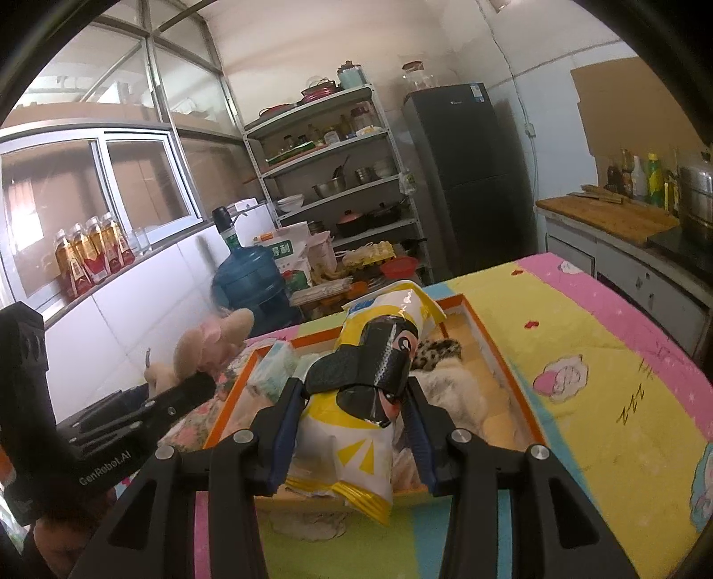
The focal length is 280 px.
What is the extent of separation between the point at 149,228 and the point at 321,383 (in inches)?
44.26

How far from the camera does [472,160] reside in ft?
4.956

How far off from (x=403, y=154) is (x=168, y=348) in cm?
212.5

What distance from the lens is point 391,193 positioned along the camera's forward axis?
210.5cm

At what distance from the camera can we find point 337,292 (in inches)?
41.67

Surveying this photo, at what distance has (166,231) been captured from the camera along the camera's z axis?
0.912m

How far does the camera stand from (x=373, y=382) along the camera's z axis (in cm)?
10.0

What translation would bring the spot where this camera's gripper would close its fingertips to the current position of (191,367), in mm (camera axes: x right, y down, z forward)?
(-104, -1, 20)

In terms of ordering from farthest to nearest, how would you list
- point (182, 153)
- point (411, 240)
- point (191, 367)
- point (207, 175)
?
point (411, 240) > point (207, 175) > point (182, 153) > point (191, 367)

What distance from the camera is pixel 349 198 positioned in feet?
6.837

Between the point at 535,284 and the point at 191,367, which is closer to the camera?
the point at 191,367

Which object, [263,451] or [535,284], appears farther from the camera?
[535,284]

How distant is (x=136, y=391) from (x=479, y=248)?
2.036 meters

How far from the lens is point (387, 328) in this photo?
4.67 inches

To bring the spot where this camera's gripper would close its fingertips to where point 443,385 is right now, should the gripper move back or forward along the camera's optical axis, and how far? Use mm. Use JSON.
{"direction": "forward", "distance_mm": 49}

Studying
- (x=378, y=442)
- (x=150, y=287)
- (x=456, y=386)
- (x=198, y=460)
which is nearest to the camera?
(x=198, y=460)

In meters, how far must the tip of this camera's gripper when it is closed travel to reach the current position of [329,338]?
0.237

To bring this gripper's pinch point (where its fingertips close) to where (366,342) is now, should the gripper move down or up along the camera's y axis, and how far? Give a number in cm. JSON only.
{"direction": "up", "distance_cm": 2.3}

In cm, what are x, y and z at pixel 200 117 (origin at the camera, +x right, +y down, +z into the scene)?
(-107.0, -135.1, 132.3)

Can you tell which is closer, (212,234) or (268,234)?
(212,234)

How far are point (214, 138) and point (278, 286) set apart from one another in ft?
4.369

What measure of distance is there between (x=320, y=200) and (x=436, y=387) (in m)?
1.907

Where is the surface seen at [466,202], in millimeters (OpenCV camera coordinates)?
(773, -745, 1655)

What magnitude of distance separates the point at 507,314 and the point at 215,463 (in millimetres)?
340

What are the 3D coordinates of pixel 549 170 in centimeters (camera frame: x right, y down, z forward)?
(129.2, -93.0, 127.7)

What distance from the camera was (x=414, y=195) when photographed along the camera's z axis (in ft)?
6.811

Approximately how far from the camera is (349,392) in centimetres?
9.9
